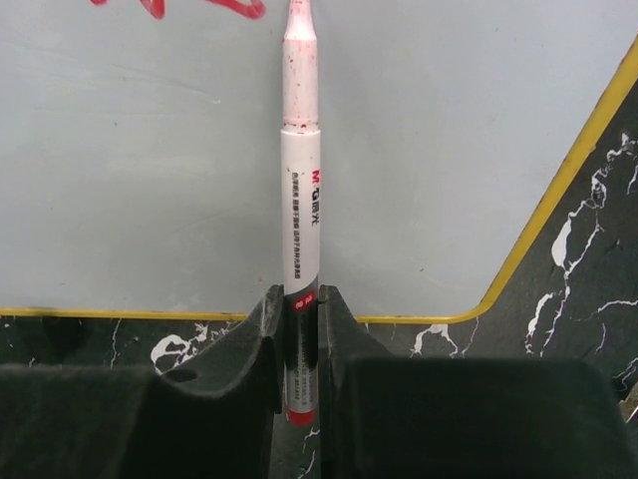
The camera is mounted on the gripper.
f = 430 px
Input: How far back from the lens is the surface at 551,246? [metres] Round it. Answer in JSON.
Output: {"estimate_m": 0.24}
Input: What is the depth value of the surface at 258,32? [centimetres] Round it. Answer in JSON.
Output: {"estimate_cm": 10}
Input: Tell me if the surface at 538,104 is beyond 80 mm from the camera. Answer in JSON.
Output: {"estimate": true}
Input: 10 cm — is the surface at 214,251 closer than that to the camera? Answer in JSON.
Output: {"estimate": false}
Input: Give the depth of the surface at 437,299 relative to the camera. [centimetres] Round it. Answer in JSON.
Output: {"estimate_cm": 20}
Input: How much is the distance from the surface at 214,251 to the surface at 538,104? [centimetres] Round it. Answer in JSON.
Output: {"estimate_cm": 12}
